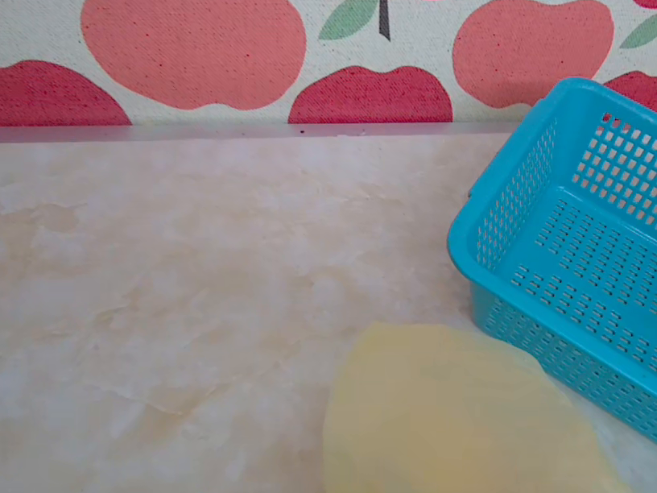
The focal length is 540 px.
Query: Could you work out the distance between the spot at pixel (538, 241) and the spot at pixel (185, 473)? (Unit: centimeters) Answer in a sentence.
Result: The real-world distance between the spot at pixel (538, 241) and the spot at pixel (185, 473) is approximately 34.3 cm.
Query: Tell me how far it is between the spot at pixel (292, 26) and the spot at pixel (136, 26). (Unit: centimeters) Answer in a sentence.
Result: The spot at pixel (136, 26) lies at a distance from the spot at pixel (292, 26) of about 13.3 cm.
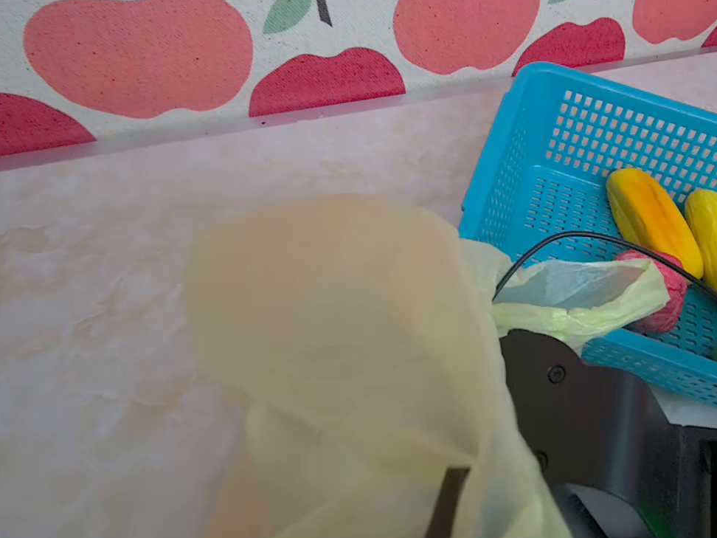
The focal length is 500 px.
Query: Could you work out the distance between the spot at pixel (67, 478) and the spot at pixel (263, 198)? (Unit: centimeters) Answer in a sentence.
Result: The real-world distance between the spot at pixel (67, 478) and the spot at pixel (263, 198) is approximately 24.3 cm.
Query: Tell me how far it is between the spot at pixel (429, 46) and the spot at pixel (537, 164). (Unit: centimeters) Answer in a sentence.
Result: The spot at pixel (537, 164) lies at a distance from the spot at pixel (429, 46) of about 19.2 cm.
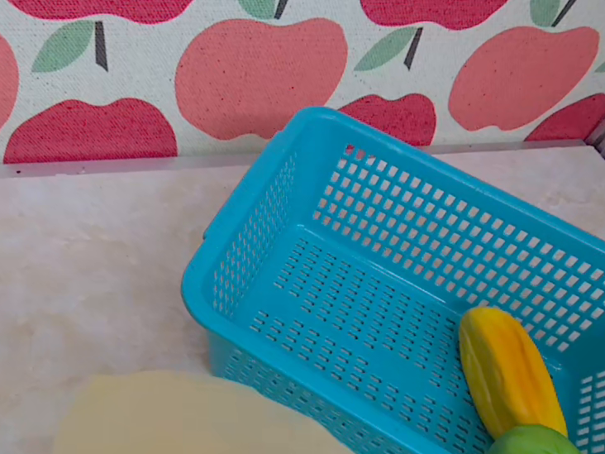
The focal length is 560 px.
Query: Could you work out the distance between the spot at pixel (165, 265) and the spot at pixel (564, 76)? (Unit: centimeters) Answer in a sentence.
Result: The real-world distance between the spot at pixel (165, 265) and the spot at pixel (564, 76) is approximately 56.5 cm.
Query: Tell me how far it is between the spot at pixel (215, 240) and the spot at pixel (320, 208). (Unit: centimeters) Answer in a sentence.
Result: The spot at pixel (320, 208) lies at a distance from the spot at pixel (215, 240) of about 19.7 cm.
